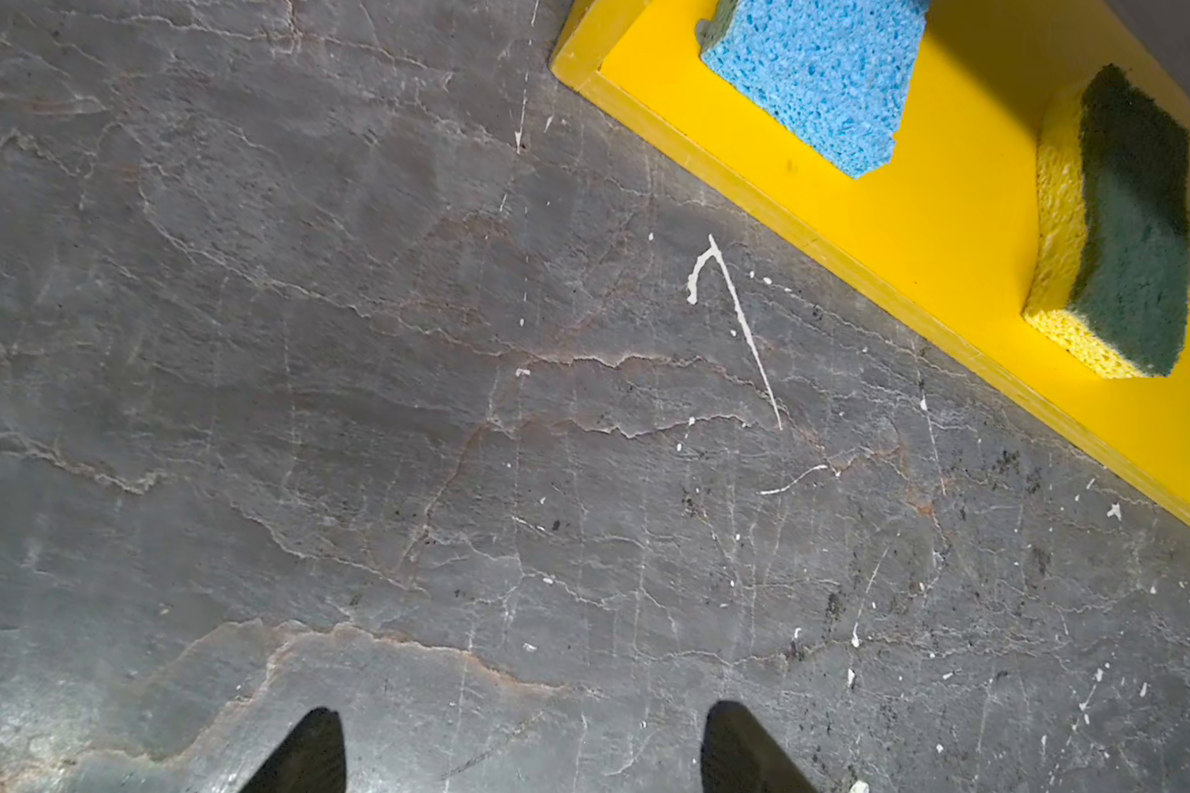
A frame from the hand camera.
Determine the physical width of the scourer at <1105, 302>. Answer in a sentence.

The true width of the scourer at <1105, 302> is 6.5 centimetres.

Any idea how far the scourer at <1105, 302> is from the blue sponge at <809, 40>? Answer in a sentence.

The scourer at <1105, 302> and the blue sponge at <809, 40> are 16.1 centimetres apart.

Is the blue sponge at <809, 40> or the scourer at <1105, 302> the nearer one? Answer in a sentence.

Out of the blue sponge at <809, 40> and the scourer at <1105, 302>, closest to the camera is the blue sponge.

